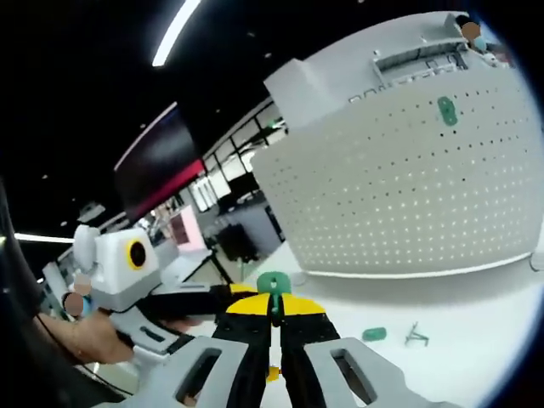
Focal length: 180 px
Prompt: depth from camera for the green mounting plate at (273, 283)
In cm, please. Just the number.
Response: 12.6

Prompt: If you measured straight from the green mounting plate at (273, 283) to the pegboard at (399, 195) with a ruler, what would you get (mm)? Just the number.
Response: 268

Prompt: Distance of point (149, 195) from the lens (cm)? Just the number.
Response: 69.3

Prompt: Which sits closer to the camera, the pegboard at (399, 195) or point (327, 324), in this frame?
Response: point (327, 324)

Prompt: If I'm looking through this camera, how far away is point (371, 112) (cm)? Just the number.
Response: 22.7

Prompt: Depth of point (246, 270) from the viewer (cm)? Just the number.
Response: 248.5

